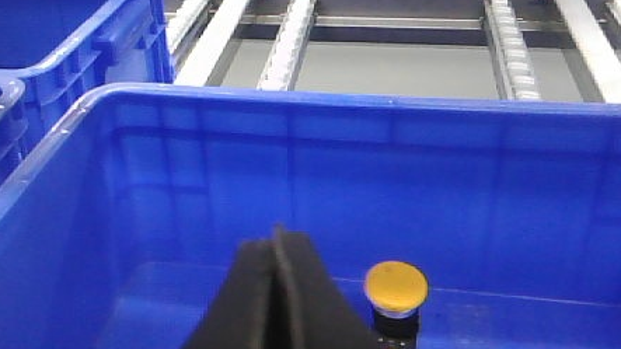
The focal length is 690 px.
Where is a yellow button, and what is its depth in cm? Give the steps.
Pixel: (394, 283)
Endpoints: (365, 286), (428, 286)
Span in pixels = 428 - 365 = 63 px
True span: about 3.8 cm
Depth = focal length * true span / span in pixels = 690 * 3.8 / 63 = 41.6 cm
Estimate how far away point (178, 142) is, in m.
0.499
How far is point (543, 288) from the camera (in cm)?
50.4
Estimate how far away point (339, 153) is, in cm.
47.7
